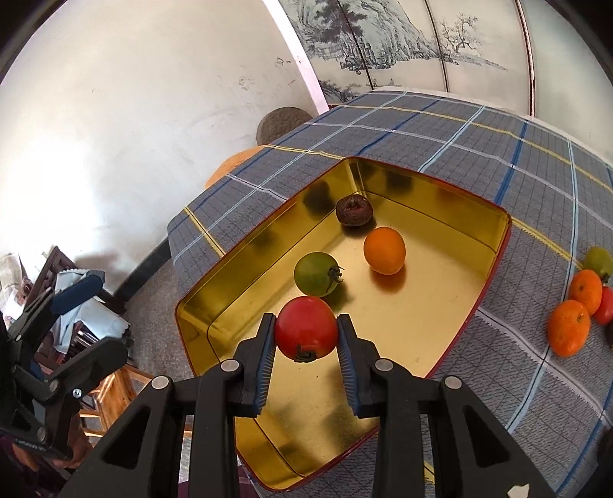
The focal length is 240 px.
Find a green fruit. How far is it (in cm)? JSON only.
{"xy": [316, 274], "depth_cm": 17.6}
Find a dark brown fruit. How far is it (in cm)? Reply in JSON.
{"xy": [354, 210], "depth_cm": 21.6}
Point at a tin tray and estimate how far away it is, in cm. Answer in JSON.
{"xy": [441, 307], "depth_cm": 15.2}
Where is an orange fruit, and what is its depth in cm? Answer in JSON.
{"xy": [384, 250], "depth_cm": 16.8}
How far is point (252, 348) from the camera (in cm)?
9.0
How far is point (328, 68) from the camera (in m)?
1.171
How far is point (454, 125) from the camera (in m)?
0.289
